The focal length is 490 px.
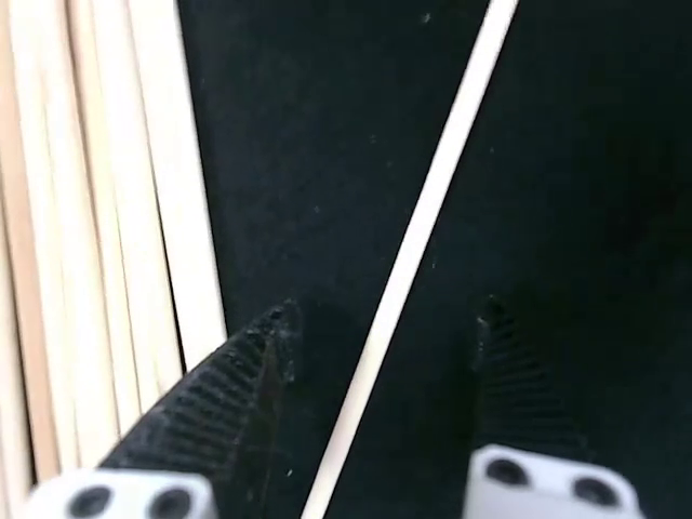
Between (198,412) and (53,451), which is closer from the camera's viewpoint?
(198,412)

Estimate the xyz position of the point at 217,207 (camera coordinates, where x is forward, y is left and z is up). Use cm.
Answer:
(12.4, 3.1, 1.2)

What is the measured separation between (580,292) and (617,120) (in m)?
0.046

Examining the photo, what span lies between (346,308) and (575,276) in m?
0.063

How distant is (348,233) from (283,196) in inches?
0.75

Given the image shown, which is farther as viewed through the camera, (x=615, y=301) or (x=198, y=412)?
(x=615, y=301)

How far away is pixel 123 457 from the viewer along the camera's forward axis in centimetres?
8.1

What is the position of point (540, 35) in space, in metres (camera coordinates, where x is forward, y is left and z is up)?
(0.121, -0.049, 0.053)

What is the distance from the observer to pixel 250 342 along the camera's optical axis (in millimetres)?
111

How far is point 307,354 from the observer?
134mm

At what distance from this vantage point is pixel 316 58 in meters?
0.118

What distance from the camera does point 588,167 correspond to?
0.128 meters

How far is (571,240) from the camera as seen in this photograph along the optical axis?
0.132 metres

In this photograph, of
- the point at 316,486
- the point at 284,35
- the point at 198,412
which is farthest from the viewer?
the point at 316,486

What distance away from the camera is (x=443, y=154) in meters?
0.125

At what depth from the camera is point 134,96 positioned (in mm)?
117

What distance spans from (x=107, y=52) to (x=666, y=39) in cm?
13.7

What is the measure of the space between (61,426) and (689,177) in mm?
177

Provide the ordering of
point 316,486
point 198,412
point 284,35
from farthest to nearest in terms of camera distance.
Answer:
point 316,486 → point 284,35 → point 198,412

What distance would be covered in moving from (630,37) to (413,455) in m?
0.125

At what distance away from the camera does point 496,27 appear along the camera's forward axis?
0.392ft

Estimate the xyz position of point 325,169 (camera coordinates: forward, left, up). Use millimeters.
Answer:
(124, 3, 21)

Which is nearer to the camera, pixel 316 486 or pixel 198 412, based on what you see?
pixel 198 412
